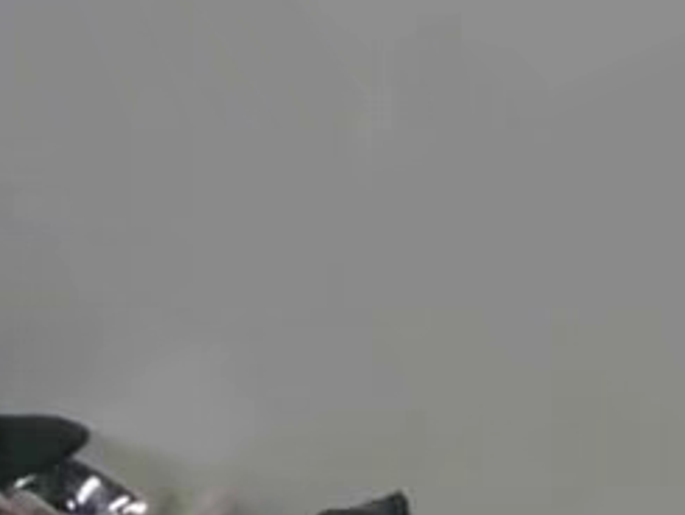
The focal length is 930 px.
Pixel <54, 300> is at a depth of 0.748 meters.
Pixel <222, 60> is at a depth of 0.703 meters.
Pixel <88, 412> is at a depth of 0.742 meters.
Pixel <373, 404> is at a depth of 0.671 meters.
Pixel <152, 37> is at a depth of 0.720 meters.
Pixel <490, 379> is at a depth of 0.643 meters.
